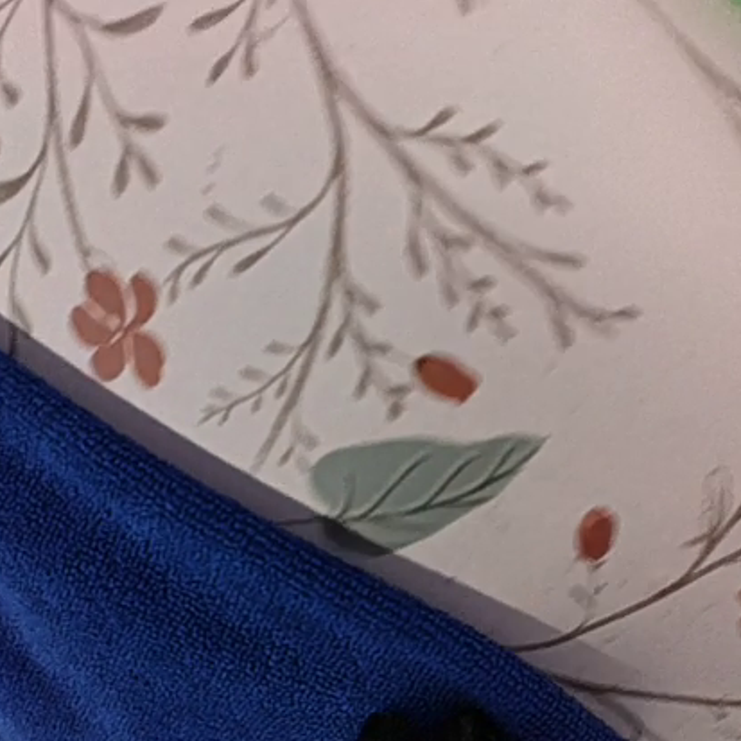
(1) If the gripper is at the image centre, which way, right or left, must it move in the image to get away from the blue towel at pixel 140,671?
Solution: Right
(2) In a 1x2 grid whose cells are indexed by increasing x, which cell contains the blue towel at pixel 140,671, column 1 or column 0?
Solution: Column 0
